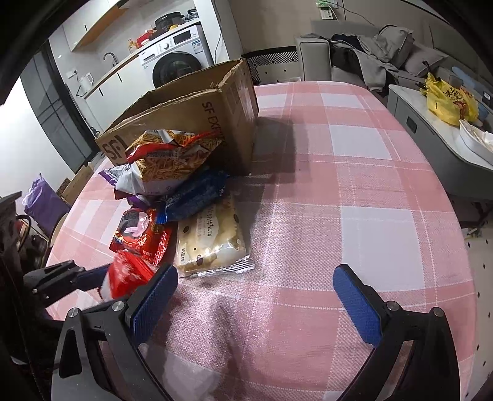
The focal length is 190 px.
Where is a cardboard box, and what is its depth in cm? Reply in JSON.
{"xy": [216, 98], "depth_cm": 15.2}
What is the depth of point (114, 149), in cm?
21.5
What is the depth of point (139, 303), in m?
0.068
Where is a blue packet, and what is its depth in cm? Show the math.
Position in the image: (204, 187)
Opposite edges: (181, 184), (201, 210)
Size in the image = √((201 - 181)² + (210 - 184)²) = 33 px
Actual size ≈ 3.4 cm
Depth = focal length · actual size / size in the image = 190 · 3.4 / 33 = 19.6 cm
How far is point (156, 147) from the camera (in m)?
0.132
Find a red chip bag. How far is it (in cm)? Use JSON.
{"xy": [137, 233], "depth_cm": 18.3}
